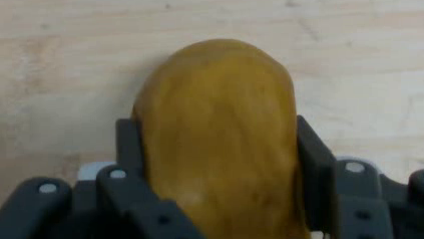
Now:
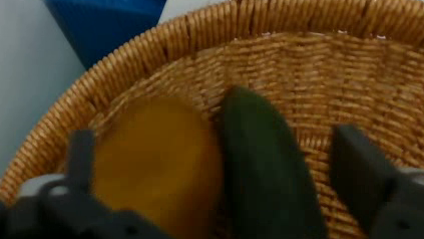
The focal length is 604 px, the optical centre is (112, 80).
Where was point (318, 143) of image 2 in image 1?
out of view
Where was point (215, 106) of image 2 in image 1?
out of view
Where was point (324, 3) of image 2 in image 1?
out of view
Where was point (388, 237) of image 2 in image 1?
on the gripper
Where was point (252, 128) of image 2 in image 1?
out of view
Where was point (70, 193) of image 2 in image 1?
on the gripper
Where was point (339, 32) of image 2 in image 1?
out of view
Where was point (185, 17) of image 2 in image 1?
out of view
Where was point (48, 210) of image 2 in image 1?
on the gripper
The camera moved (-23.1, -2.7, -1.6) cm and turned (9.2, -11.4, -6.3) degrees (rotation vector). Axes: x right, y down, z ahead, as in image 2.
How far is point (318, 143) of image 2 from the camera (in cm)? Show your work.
Match in image 1: out of view, so can't triangulate
Depth by eye ≈ 29.6 cm
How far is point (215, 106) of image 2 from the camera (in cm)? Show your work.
Match in image 1: out of view, so can't triangulate
Depth by eye ≈ 29.1 cm
